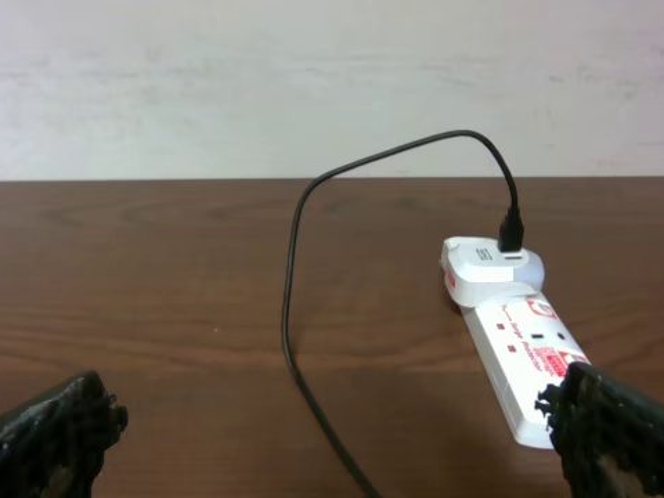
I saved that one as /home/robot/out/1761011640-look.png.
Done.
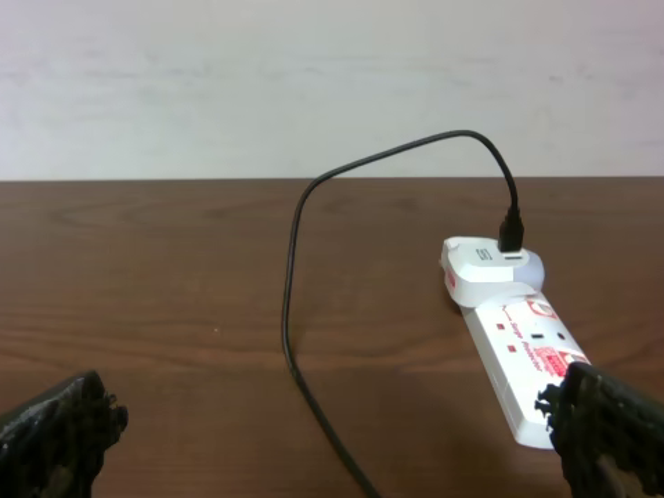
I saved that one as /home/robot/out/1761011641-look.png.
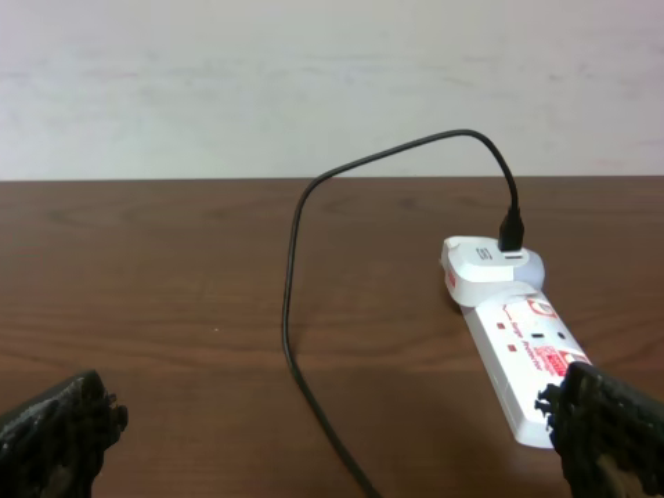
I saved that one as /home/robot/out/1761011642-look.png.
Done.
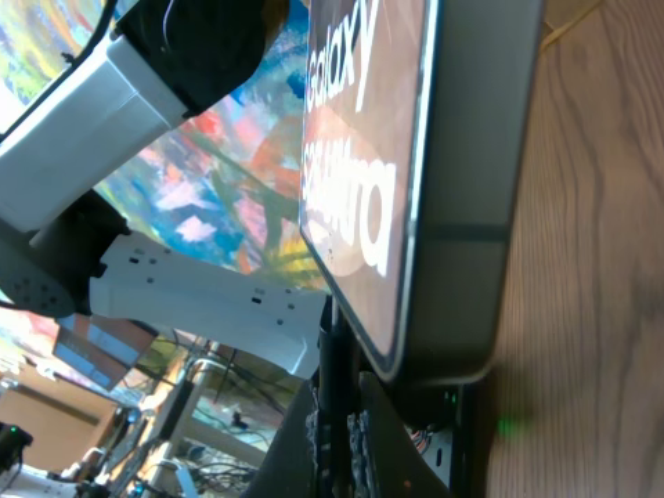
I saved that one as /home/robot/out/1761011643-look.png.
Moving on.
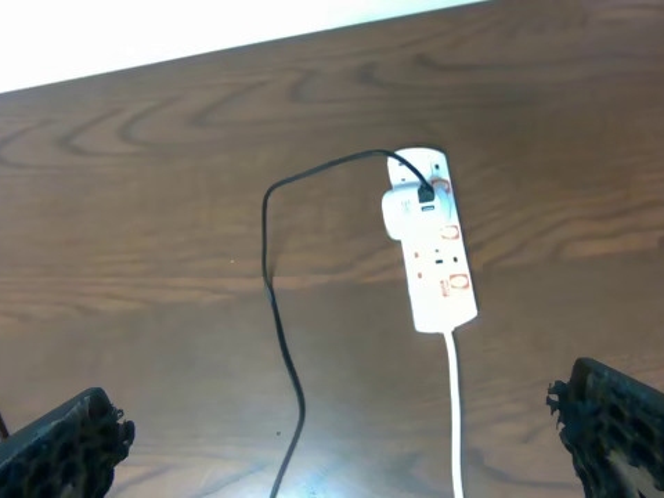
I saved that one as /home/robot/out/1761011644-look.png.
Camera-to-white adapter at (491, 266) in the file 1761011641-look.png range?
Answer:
Looks like 335mm.
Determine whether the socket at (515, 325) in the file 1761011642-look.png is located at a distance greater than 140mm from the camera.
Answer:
yes
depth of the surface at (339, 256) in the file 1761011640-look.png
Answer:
436mm or so.
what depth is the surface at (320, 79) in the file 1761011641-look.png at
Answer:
551mm.
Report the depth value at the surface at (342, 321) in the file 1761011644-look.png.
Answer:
502mm or so.
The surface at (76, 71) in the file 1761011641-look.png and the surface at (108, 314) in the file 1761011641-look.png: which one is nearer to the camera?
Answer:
Looks like the surface at (108, 314) in the file 1761011641-look.png.
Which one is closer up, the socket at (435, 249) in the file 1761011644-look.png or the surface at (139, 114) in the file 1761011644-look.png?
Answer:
The socket at (435, 249) in the file 1761011644-look.png, it seems.
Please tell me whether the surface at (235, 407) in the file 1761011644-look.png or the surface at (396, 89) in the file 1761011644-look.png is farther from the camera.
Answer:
My answer is the surface at (396, 89) in the file 1761011644-look.png.
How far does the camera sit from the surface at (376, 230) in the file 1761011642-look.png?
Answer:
479mm.
